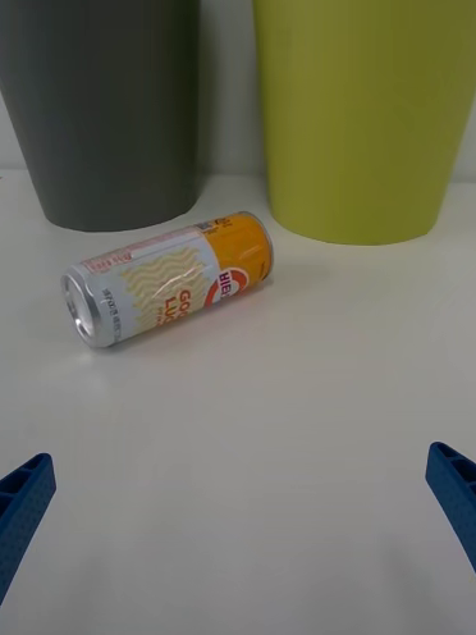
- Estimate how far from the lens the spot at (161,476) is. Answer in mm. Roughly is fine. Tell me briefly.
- 229 mm.
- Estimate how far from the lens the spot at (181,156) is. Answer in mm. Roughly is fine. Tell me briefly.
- Looks like 458 mm.
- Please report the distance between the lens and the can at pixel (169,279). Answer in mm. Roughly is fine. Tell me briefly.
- I'd estimate 305 mm.
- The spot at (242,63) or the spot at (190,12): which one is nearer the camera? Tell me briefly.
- The spot at (190,12), by the look of it.
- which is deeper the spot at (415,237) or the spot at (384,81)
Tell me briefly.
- The spot at (415,237) is the more distant one.
